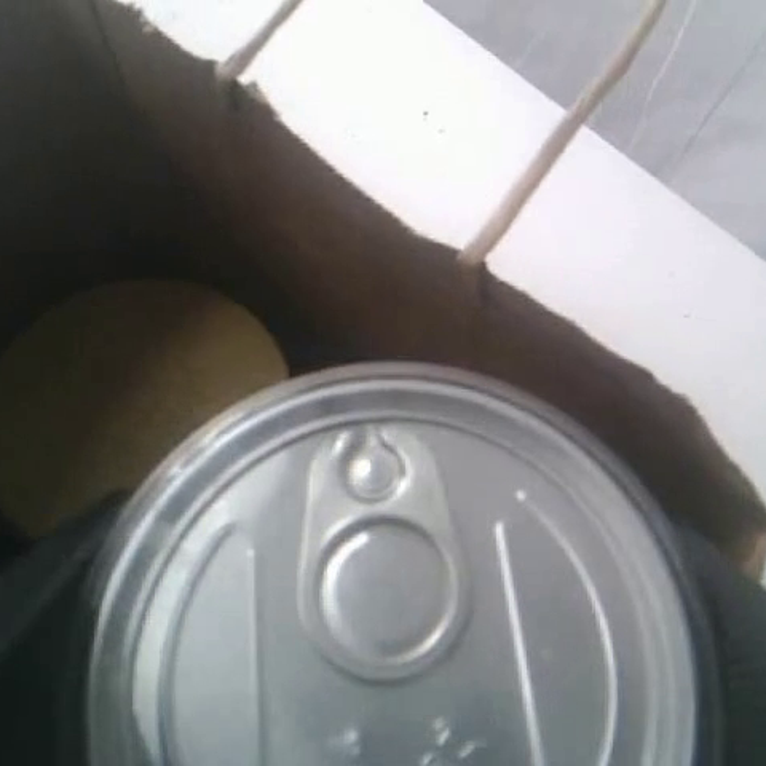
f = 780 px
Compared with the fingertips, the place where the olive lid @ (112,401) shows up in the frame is higher.
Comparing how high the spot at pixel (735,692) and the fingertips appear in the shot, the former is lower.
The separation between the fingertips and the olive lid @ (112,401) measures 14 centimeters.
